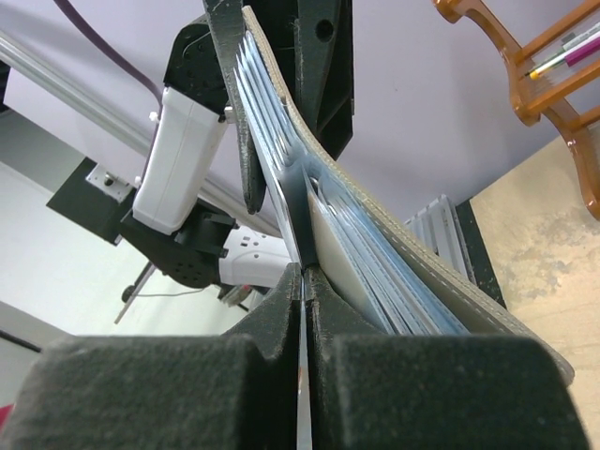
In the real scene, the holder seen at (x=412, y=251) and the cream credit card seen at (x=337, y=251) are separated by 24mm, point to point.
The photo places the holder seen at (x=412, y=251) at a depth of 108mm.
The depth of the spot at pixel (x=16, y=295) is 2321mm.
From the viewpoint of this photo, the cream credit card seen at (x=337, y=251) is 119mm away.
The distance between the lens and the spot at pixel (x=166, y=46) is 594mm.
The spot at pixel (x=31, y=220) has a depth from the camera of 2597mm.
